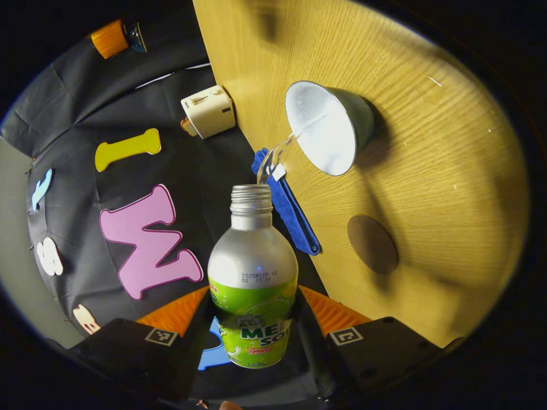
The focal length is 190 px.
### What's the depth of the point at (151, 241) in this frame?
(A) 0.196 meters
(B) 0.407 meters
B

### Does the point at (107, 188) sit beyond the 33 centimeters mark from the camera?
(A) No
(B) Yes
B

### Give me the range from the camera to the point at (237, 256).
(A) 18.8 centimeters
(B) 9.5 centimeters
B

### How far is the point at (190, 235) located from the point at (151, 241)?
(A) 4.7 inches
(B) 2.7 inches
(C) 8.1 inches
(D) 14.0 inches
A

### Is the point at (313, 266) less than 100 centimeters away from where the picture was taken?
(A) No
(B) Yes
B

